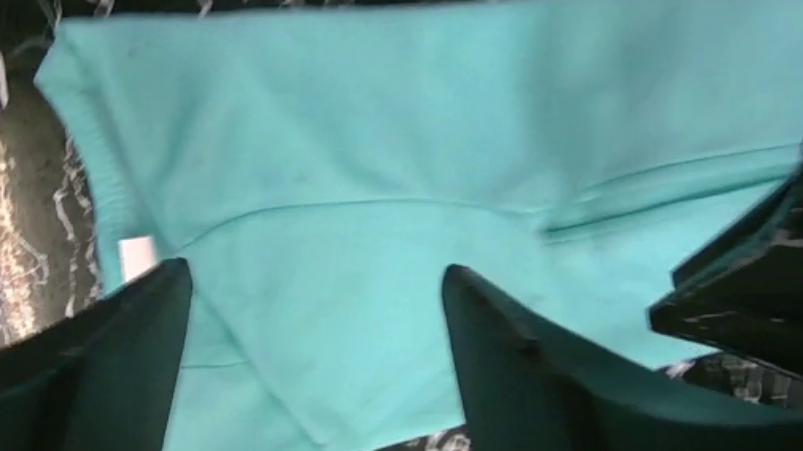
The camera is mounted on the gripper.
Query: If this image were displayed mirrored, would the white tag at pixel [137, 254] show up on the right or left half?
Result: Right
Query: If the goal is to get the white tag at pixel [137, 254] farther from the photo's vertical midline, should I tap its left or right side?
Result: Right
